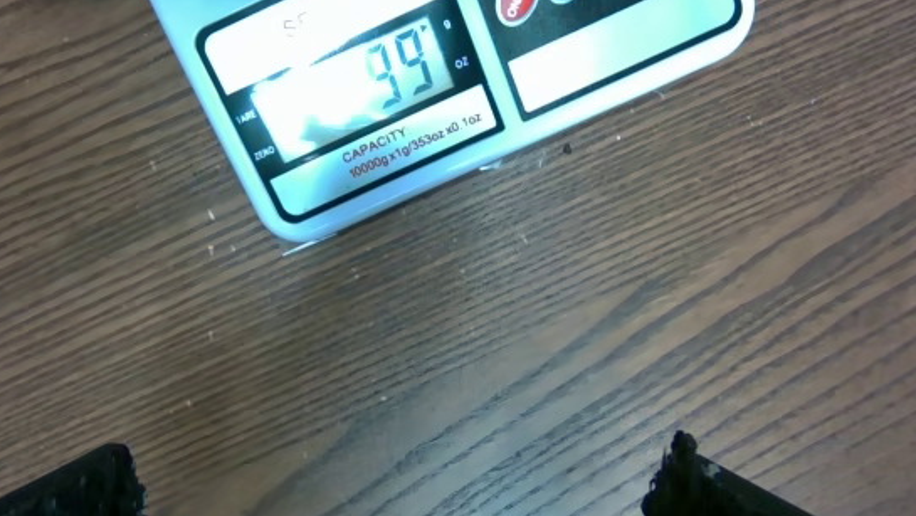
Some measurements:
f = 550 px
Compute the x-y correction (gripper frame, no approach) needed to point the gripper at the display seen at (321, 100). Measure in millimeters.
23 to the left, then 52 up
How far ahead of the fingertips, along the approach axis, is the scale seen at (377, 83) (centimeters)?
8.7
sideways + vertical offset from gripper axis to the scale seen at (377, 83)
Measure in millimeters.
7 to the left, then 56 up
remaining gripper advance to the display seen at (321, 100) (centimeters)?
8.5
